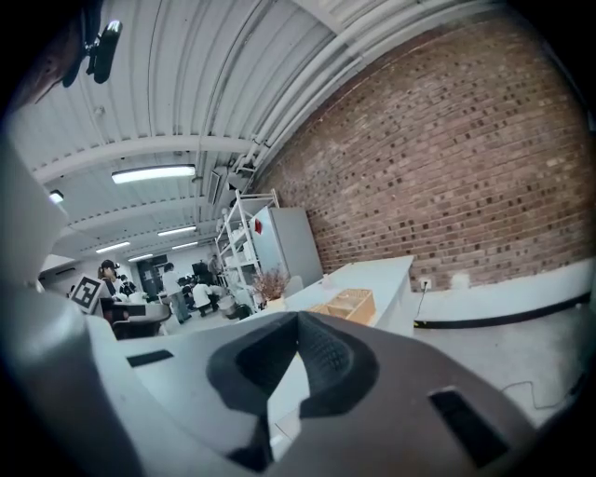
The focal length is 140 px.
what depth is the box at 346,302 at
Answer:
0.43 meters.
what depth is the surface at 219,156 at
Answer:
2.05 meters.
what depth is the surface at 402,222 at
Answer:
1.01 meters.
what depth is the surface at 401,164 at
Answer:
0.90 meters.
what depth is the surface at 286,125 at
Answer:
1.45 meters.
